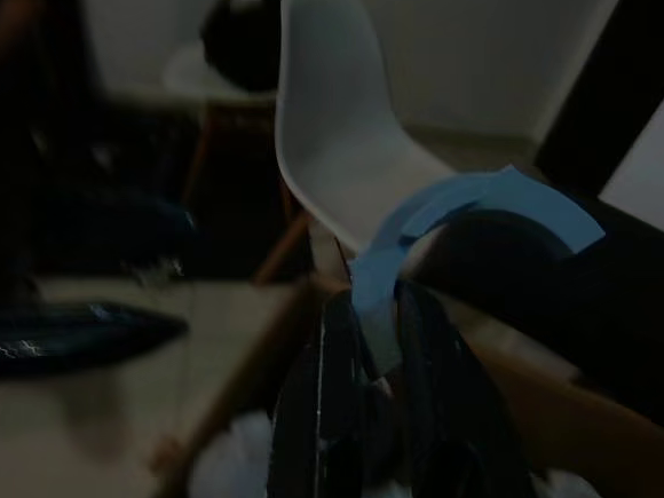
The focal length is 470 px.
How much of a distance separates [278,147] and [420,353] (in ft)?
2.805

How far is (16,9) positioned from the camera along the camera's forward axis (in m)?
0.947

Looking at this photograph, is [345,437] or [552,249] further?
[552,249]

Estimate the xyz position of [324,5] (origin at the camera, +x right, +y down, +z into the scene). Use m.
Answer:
(-0.014, -0.484, 0.902)

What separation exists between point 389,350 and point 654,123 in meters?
0.584

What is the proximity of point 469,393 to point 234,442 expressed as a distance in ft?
1.097

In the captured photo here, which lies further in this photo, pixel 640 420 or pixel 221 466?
pixel 640 420

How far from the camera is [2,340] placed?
14.2 centimetres

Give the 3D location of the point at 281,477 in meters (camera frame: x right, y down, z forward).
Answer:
(-0.007, 0.032, 0.065)

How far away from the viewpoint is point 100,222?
0.204 metres

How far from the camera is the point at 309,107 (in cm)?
94.5

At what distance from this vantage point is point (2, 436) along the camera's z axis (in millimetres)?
874

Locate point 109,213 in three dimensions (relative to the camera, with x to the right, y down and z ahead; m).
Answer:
(-0.097, -0.016, 0.204)

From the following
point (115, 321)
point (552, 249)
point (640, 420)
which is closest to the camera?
point (552, 249)

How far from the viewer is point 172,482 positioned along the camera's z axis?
1.200 feet

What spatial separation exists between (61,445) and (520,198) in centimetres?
101.3

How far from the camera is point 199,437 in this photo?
0.391 metres

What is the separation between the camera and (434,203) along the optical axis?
0.322 ft

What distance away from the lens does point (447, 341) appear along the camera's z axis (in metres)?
0.083

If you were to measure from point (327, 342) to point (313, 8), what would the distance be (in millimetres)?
942

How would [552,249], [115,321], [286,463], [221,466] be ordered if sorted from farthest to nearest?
[221,466], [115,321], [552,249], [286,463]

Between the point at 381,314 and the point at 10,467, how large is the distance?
101.4 centimetres

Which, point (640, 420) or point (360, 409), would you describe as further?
point (640, 420)
